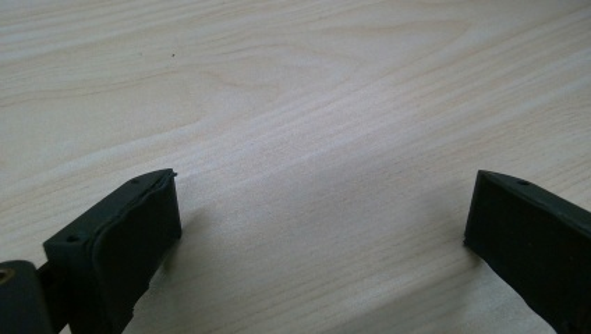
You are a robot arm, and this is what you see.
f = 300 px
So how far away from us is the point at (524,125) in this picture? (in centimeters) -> 11.6 cm or so.
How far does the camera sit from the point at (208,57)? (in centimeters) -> Looks like 13.2 cm.
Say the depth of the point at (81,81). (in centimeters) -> Close to 12.7 cm.
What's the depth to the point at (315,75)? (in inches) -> About 5.0 in from the camera.
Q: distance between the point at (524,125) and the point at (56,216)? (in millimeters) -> Somewhere around 173 mm.
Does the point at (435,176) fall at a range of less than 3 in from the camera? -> No.
